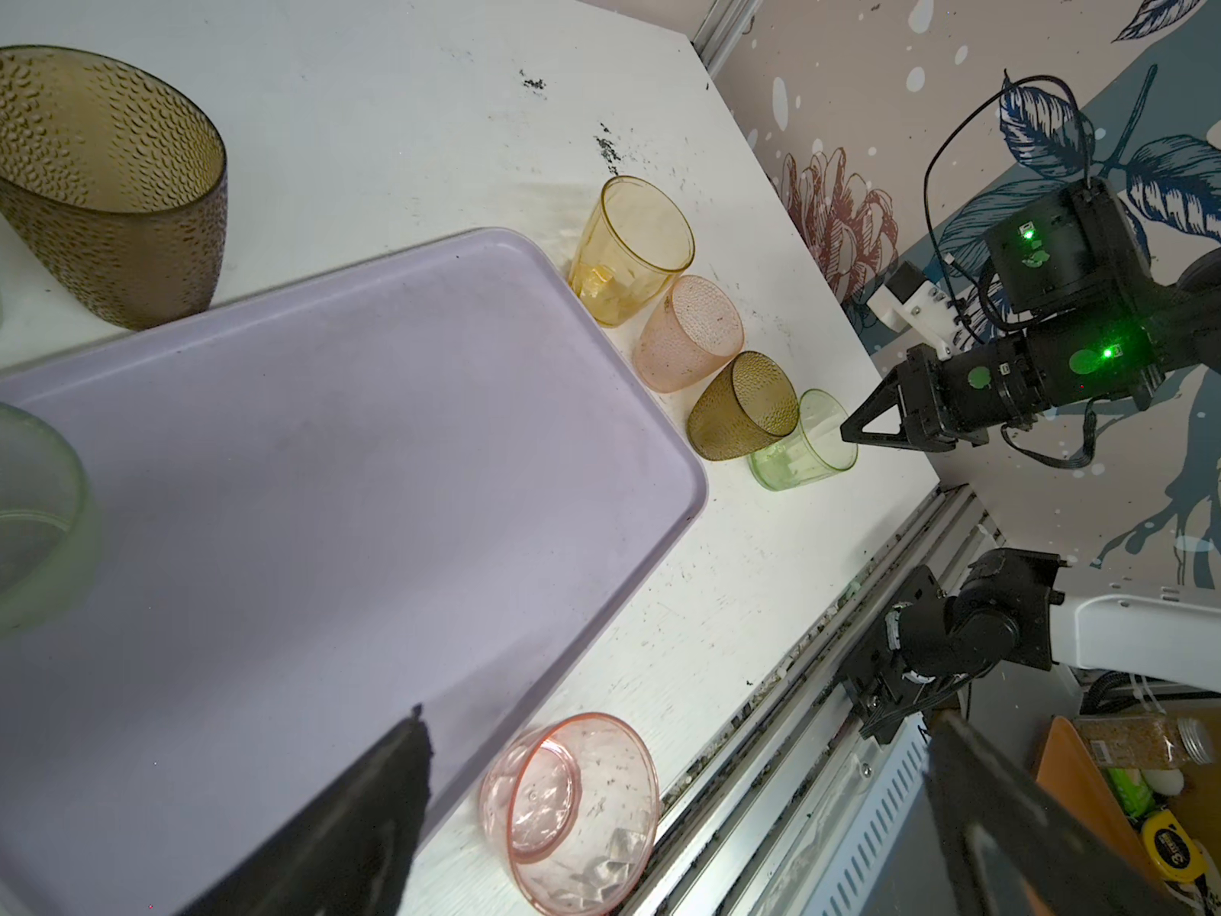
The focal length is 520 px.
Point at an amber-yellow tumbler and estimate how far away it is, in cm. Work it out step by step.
Pixel: (627, 262)
Edge pixels: (573, 291), (672, 202)
Span in the image = √((672 - 573)² + (291 - 202)²) = 133 px
Real span ≈ 10.5 cm
Depth = focal length × real span / span in the image = 520 × 10.5 / 133 = 41.1 cm
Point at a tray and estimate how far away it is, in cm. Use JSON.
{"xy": [398, 482], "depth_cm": 30.7}
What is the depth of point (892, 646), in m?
0.483
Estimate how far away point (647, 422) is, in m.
0.435
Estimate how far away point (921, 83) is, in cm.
62.3
